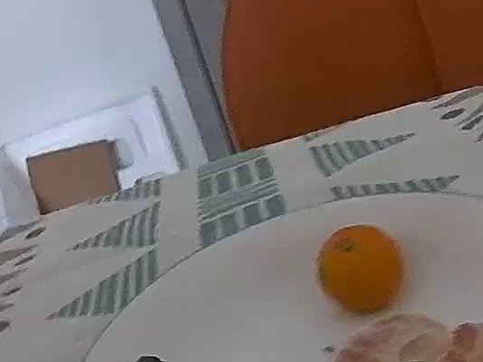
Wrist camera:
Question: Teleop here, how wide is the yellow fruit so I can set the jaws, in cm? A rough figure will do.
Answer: 4 cm

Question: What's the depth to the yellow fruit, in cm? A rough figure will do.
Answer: 28 cm

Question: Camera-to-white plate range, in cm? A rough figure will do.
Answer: 30 cm

